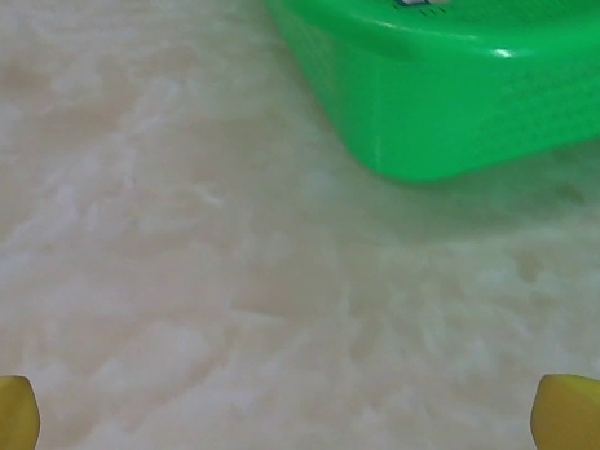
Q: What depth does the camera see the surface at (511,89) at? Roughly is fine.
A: 176 mm.
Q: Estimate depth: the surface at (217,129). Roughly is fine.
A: Roughly 249 mm.
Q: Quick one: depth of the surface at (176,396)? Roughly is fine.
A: Maybe 170 mm.
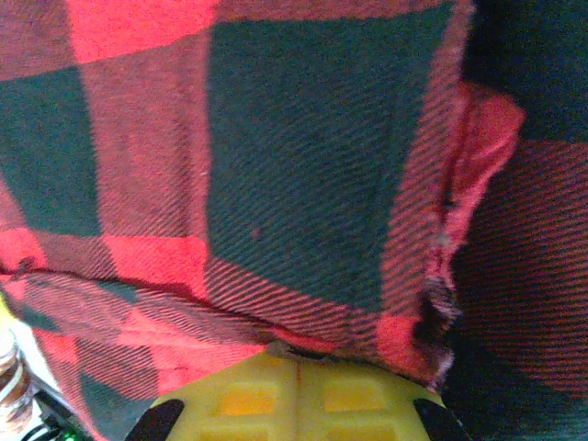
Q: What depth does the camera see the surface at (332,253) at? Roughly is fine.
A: 65 mm.
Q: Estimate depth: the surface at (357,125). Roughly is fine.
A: Roughly 61 mm.
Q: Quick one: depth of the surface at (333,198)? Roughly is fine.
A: Maybe 64 mm.
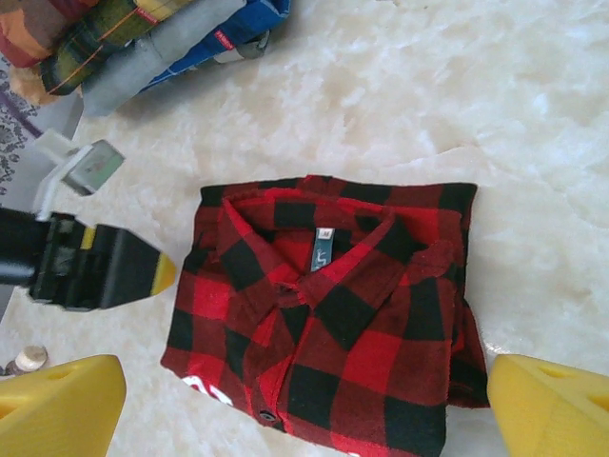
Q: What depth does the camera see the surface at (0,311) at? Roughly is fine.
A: 655 mm.
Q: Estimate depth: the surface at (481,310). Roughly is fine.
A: Roughly 266 mm.
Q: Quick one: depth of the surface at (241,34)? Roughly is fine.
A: Maybe 398 mm.
